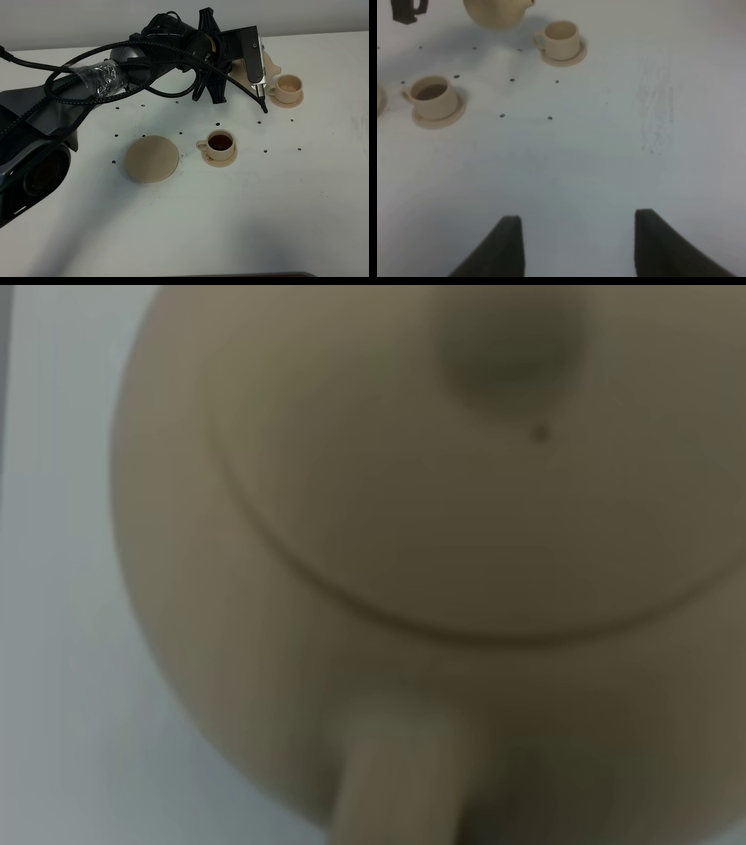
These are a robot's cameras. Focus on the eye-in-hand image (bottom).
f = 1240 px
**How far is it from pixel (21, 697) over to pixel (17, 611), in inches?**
0.7 in.

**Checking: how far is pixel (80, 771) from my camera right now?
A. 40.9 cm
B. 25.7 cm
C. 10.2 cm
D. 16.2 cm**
B

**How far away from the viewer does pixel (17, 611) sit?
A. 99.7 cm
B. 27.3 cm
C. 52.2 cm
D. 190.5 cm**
B

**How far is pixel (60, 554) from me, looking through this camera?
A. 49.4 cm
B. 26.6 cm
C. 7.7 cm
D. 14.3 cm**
B

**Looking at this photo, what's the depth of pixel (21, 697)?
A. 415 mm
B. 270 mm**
B

